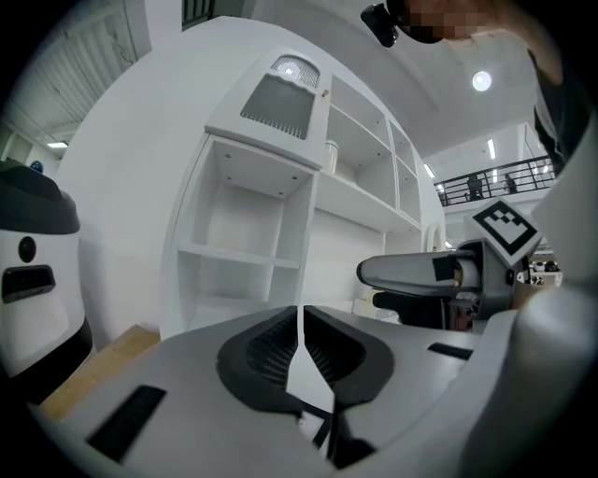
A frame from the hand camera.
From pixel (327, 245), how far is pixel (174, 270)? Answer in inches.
22.4 inches
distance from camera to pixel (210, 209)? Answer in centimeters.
41.0 centimeters
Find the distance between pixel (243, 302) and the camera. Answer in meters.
0.461 meters
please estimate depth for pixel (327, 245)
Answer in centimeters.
64.4 centimeters
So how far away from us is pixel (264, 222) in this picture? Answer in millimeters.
532 millimeters
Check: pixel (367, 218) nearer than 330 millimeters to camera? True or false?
False
